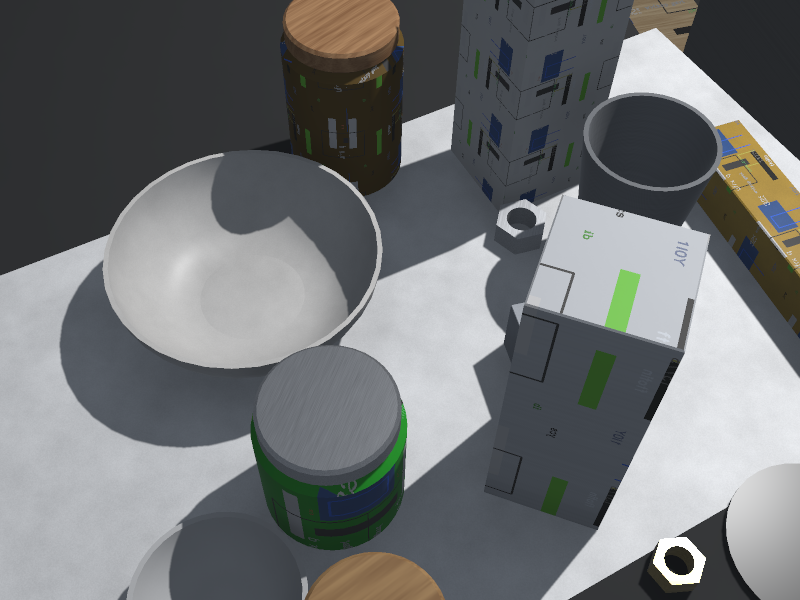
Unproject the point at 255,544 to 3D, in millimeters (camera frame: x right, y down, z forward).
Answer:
(-79, 133, 512)

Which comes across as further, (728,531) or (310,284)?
(310,284)

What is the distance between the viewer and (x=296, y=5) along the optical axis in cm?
59.5

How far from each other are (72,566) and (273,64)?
42.1 cm

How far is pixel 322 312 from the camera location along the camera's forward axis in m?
0.610

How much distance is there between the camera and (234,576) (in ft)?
1.678

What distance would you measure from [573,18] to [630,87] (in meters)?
0.218

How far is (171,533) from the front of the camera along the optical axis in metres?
0.501

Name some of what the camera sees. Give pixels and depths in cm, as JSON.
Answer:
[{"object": "jar", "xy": [330, 446], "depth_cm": 45.5}]

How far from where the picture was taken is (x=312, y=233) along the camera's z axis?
64.0cm

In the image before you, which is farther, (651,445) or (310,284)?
(310,284)

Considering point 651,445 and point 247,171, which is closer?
point 651,445

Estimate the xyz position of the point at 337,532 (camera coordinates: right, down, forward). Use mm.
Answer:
(-33, 123, 499)

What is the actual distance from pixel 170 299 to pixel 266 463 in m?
0.184

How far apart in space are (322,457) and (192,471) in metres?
0.133

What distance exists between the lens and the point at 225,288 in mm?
623

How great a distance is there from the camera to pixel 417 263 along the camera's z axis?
25.32 inches

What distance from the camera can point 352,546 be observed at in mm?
519
